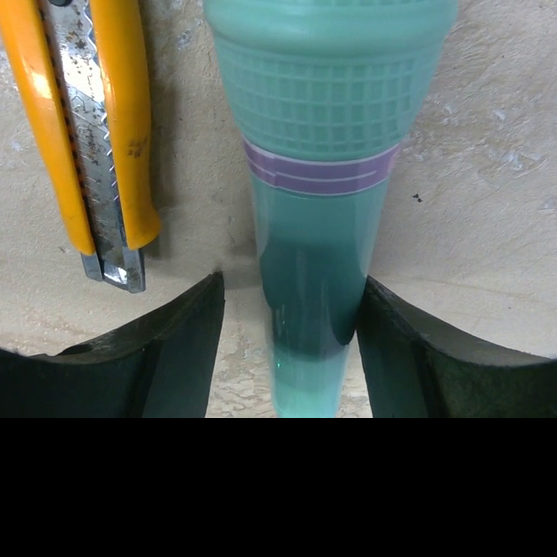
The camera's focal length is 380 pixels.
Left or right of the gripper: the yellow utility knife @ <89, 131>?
left
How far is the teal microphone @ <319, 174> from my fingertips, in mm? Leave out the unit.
75
